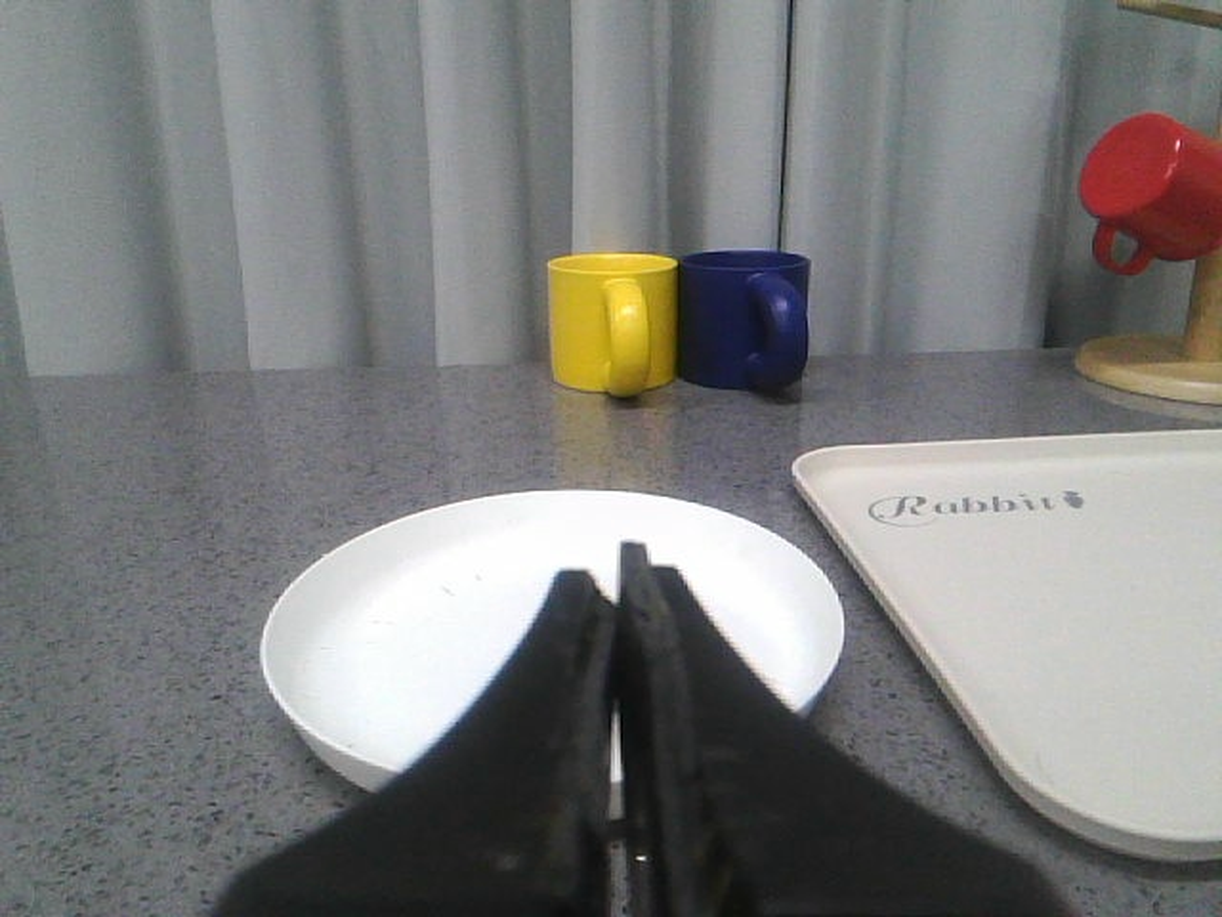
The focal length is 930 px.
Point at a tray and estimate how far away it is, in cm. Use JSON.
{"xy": [1045, 568], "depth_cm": 36.1}
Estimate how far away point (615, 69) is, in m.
0.640
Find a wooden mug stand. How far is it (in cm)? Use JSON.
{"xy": [1148, 363], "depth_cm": 61.5}
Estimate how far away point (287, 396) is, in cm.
62.4
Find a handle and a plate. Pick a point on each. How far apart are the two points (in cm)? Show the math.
Handle: pixel (778, 363), depth ≈ 57.6 cm
Plate: pixel (384, 640), depth ≈ 32.4 cm
Difference across the image ≈ 21.1 cm
Depth difference = 57.6 − 32.4 = 25.2 cm
Distance = √(difference across the image² + depth difference²) = √(21.1² + 25.2²) = 32.9 cm
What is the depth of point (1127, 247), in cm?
59.9
